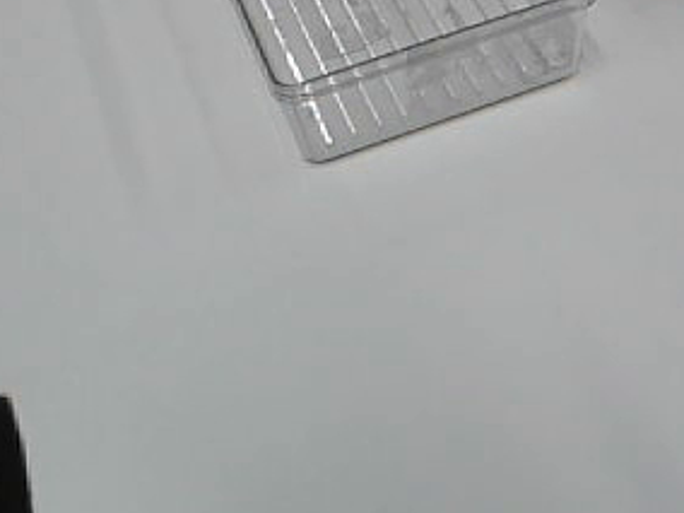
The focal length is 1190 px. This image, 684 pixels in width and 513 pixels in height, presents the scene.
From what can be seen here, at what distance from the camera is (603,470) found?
382mm

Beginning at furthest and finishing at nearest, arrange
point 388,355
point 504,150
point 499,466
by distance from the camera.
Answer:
point 504,150 > point 388,355 > point 499,466

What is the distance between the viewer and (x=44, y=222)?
0.475 meters

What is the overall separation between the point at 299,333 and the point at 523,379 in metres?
0.082

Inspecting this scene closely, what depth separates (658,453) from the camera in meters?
0.382

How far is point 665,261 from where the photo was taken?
0.425 m

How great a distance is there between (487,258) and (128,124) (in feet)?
0.541

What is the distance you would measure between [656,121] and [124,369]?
0.224m

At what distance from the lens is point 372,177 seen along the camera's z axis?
0.469 meters

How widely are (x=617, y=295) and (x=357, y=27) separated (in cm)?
17.8

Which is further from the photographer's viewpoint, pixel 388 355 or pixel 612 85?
pixel 612 85

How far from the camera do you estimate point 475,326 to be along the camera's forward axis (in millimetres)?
420

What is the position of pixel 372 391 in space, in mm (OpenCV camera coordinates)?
(11, 46, 411)

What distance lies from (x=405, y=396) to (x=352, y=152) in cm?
11.4

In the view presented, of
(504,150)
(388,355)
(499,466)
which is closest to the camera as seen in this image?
(499,466)

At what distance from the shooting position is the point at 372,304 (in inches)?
17.02

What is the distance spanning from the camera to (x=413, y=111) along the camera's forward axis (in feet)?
1.545

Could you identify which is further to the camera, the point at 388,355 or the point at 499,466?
the point at 388,355

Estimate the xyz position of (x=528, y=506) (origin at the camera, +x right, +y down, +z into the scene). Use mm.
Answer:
(59, 79, 379)

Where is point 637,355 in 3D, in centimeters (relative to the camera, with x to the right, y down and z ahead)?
(10.1, 3.4, 40.5)

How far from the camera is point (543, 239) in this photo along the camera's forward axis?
0.439 meters

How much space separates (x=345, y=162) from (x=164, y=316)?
93 millimetres

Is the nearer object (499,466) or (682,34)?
(499,466)
